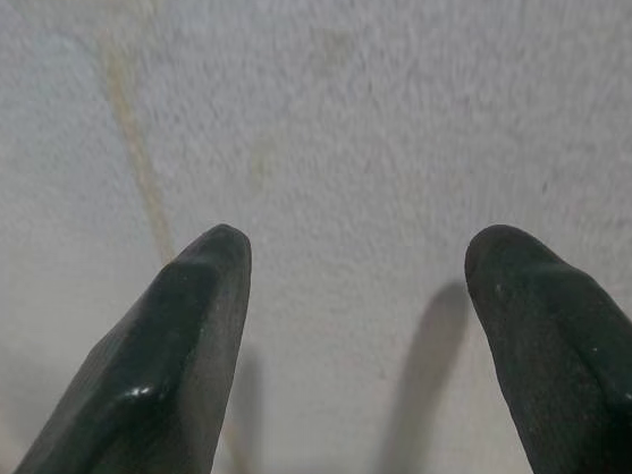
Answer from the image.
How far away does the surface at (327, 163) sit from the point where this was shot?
119 mm
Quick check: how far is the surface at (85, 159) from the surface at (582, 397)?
151 mm
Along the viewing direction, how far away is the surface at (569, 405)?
64 mm
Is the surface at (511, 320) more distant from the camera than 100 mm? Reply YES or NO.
NO
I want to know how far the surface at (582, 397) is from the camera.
61 mm
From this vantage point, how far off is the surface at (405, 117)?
104 mm
